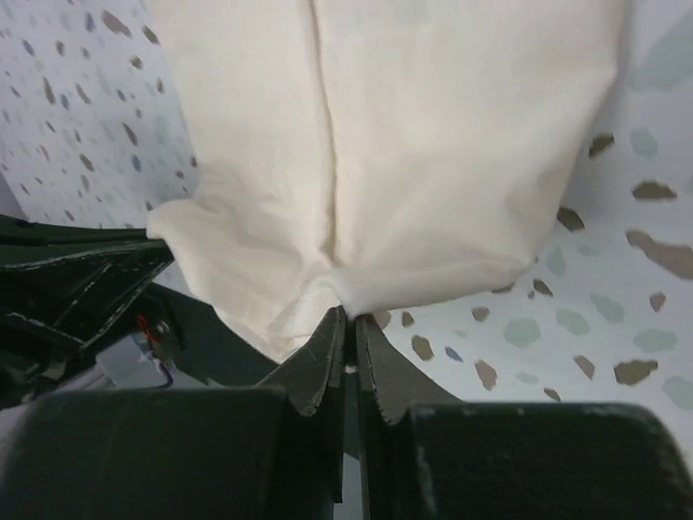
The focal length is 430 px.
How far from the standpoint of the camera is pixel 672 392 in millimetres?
184

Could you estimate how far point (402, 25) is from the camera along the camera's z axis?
17.4cm

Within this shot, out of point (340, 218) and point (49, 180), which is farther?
point (49, 180)

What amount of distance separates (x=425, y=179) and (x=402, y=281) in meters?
0.07

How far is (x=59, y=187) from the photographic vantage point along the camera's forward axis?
0.49 m

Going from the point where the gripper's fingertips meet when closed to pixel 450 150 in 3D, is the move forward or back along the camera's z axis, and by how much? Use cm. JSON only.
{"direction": "forward", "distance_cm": 3.9}

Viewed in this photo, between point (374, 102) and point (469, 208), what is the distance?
2.63 inches

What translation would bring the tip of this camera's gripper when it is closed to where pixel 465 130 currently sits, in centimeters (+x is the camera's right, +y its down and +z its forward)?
(4.8, -7.6, 3.2)

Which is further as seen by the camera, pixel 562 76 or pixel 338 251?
pixel 338 251

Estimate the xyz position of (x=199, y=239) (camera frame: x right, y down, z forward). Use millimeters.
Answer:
(-93, -16, 255)

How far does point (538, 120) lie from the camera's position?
0.530ft

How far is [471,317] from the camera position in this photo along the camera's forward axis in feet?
0.75

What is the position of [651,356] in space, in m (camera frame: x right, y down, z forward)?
(0.128, 0.039, 0.182)

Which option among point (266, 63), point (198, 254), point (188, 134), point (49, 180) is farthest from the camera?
point (49, 180)

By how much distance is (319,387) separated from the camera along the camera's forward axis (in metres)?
0.08

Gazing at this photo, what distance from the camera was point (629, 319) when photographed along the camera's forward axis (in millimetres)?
180

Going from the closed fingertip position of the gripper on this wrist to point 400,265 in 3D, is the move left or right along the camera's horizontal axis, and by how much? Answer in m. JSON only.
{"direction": "right", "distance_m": 0.024}

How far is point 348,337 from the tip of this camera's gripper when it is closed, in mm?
30

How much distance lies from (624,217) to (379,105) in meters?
0.11

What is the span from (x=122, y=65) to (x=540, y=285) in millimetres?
313

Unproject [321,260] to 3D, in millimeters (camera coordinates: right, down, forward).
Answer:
(-20, -4, 254)

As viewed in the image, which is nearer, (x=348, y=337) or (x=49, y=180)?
(x=348, y=337)

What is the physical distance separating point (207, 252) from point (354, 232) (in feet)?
0.29

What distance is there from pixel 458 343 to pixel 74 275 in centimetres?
22.0

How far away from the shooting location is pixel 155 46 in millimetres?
271

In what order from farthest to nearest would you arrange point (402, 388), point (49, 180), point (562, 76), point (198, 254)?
1. point (49, 180)
2. point (198, 254)
3. point (562, 76)
4. point (402, 388)

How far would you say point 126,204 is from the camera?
40.5 centimetres
